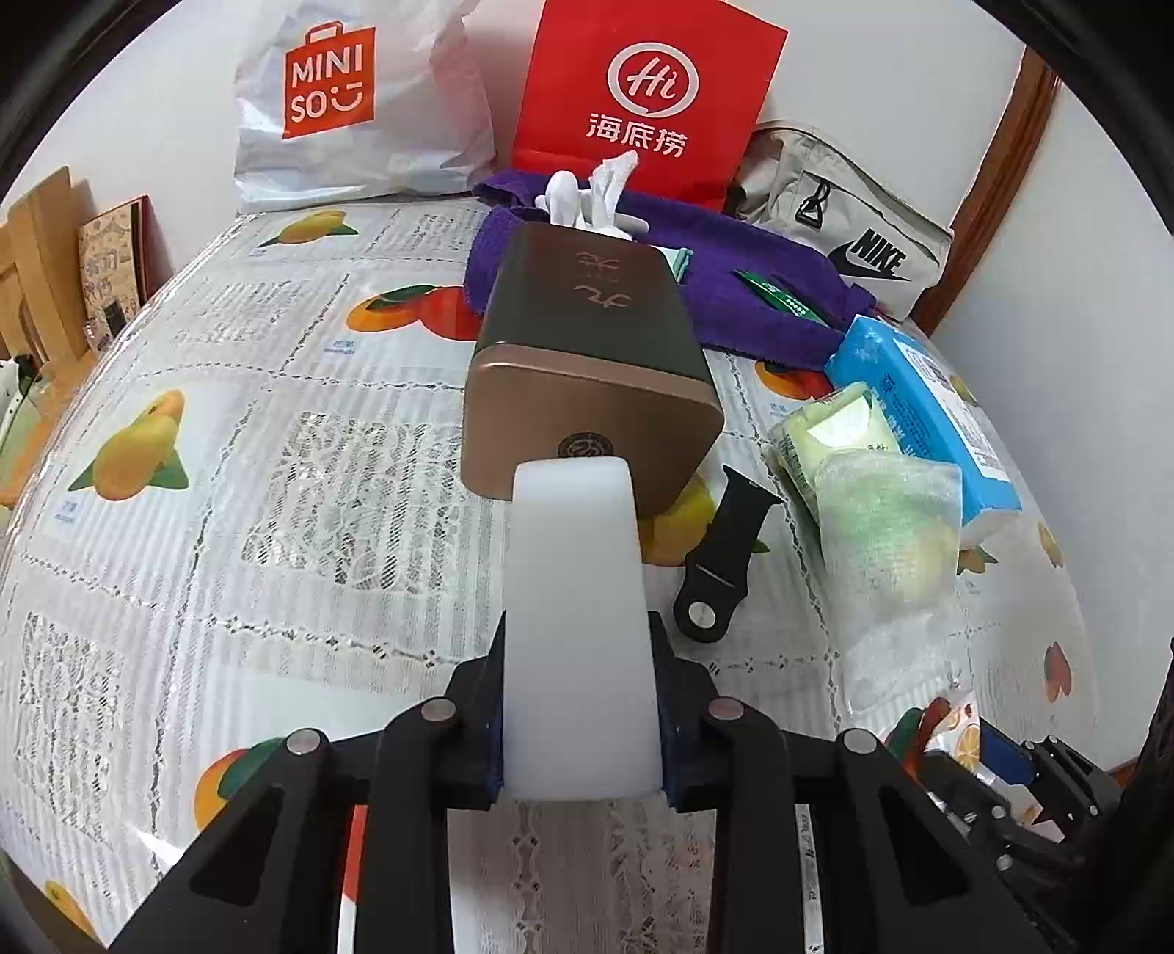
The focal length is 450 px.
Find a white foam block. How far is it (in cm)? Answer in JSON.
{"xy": [580, 733], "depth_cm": 7.9}
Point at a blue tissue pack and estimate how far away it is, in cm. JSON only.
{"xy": [931, 422], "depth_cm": 19.6}
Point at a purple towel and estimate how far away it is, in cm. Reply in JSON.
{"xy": [731, 319], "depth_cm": 24.0}
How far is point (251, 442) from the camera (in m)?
0.15
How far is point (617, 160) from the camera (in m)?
0.24
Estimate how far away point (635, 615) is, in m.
0.09
